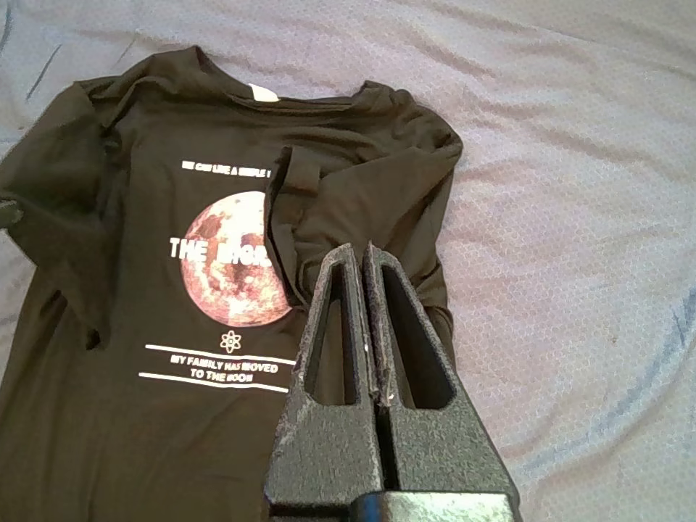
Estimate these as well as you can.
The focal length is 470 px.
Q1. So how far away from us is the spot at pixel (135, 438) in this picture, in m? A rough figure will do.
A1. Estimated at 0.42 m.

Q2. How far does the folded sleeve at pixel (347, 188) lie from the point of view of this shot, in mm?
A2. It's 475 mm away.

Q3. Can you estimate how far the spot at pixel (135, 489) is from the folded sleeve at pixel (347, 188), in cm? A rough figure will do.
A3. Roughly 35 cm.

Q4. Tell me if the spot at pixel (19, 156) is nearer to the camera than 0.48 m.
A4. Yes.

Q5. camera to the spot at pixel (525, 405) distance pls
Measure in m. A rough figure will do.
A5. Close to 0.45 m.

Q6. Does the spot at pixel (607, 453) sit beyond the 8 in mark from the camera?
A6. Yes.

